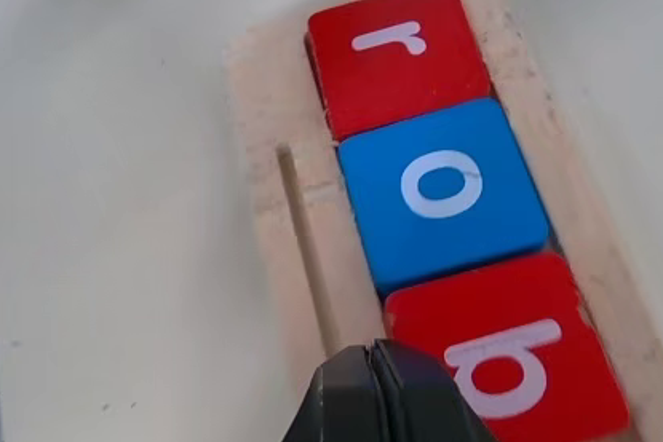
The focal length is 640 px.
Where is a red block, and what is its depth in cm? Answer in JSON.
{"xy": [505, 327], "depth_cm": 10.9}
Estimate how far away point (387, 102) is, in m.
0.130
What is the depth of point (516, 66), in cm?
13.1
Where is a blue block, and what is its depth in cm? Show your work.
Pixel: (446, 201)
Edges: (356, 219), (526, 168)
Apparent span = √((526 − 356)² + (219 − 168)²) = 177 px
Real span ≈ 3.4 cm
Distance from the camera = focal length × real span / apparent span = 640 × 3.4 / 177 = 12.3 cm
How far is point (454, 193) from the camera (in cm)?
12.0
